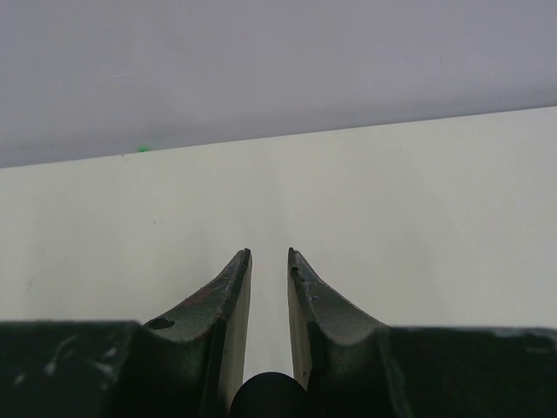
[request] Camera-to-pixel (432, 61) range?
A) 108.1 cm
B) 70.8 cm
C) 30.3 cm
D) 46.3 cm
[reply] C)
[request] From the camera's point of view, is pixel (310, 187) or pixel (63, 37) farther away?
A) pixel (63, 37)
B) pixel (310, 187)
[reply] B)
[request] Tell me how far into the scene pixel (306, 298) sits, measured from the camera.
A) 9.2 cm
B) 3.5 cm
C) 2.2 cm
D) 5.7 cm
[reply] A)
